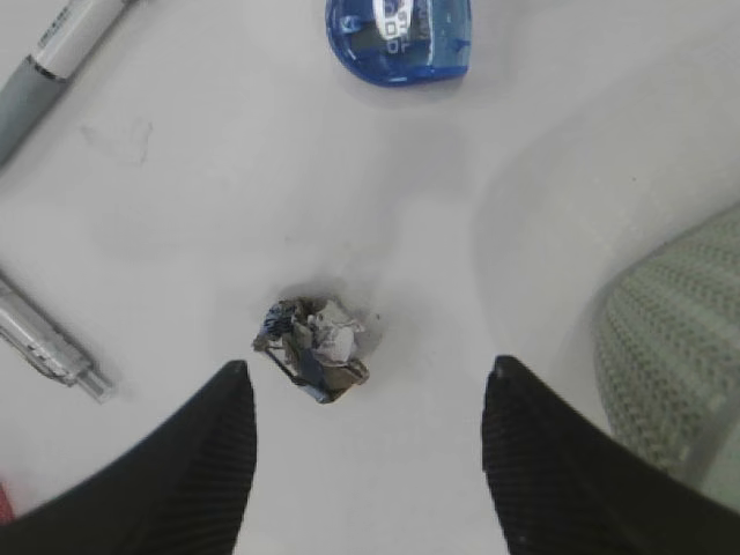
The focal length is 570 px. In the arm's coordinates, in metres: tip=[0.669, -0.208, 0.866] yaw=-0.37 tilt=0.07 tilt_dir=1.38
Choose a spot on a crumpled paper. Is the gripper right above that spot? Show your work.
Crumpled paper: pixel (315, 348)
Going straight down, the gripper lands at: (365, 253)
Error right in the image: about -0.016 m
Error up in the image: about -0.025 m
Image right, in the arm's axes = (cos(yaw), sin(yaw)) = (cos(-0.37), sin(-0.37)) = (0.932, -0.362)
Image up, in the arm's axes = (-sin(yaw), cos(yaw)) = (0.362, 0.932)
Move = error right * image right + error up * image up = -0.016 * (0.932, -0.362) + (-0.025) * (0.362, 0.932) = (-0.024, -0.018) m
Goal = tip + move = (0.669, -0.208) + (-0.024, -0.018) = (0.645, -0.226) m
Distance to move = sqrt((-0.024)^2 + (-0.018)^2) = 0.030 m
Lined up (within 0.02 m)? 0.030 >= 0.02, so no
